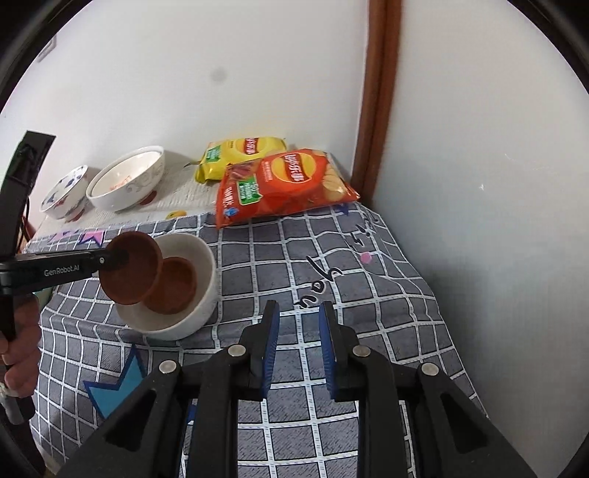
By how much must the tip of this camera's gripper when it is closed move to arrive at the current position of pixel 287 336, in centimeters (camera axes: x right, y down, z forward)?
(-1.2, 5.1, 9.0)

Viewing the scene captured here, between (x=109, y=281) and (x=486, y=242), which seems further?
(x=486, y=242)

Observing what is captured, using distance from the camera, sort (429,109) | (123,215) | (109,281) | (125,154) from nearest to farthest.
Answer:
(109,281)
(429,109)
(123,215)
(125,154)

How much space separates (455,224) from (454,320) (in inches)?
6.07

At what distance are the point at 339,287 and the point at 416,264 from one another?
250mm

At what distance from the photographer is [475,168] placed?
0.724 feet

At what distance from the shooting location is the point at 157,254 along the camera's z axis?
0.582ft

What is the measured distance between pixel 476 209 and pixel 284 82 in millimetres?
426

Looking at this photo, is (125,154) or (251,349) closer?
(251,349)

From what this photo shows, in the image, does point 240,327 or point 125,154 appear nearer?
point 240,327

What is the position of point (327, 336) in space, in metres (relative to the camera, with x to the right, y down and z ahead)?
(0.012, 0.036, 0.091)

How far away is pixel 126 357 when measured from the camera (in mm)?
185

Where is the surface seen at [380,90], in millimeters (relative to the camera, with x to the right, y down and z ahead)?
(171, -338, 370)

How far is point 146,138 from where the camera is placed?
15.72 inches

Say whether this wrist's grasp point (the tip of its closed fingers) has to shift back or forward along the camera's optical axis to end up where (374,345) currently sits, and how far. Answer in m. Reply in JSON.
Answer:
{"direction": "forward", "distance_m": 0.076}

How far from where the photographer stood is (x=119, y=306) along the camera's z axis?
0.173 meters

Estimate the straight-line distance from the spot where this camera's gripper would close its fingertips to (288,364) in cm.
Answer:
10.2

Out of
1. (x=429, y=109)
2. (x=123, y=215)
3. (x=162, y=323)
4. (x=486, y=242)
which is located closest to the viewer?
(x=162, y=323)

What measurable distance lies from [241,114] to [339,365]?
1.651 ft

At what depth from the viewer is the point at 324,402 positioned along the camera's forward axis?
0.569ft

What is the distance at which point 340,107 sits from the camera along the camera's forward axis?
17.20 inches

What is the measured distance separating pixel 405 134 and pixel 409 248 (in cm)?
22.8

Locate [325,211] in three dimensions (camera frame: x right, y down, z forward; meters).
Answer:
(0.041, -0.059, 0.345)

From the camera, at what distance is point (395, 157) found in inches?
16.61

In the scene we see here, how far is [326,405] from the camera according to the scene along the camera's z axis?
17.1 cm

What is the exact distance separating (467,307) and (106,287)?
0.450 metres

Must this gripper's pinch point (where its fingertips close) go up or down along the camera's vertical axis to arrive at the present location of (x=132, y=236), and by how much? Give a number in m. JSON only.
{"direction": "up", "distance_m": 0.050}
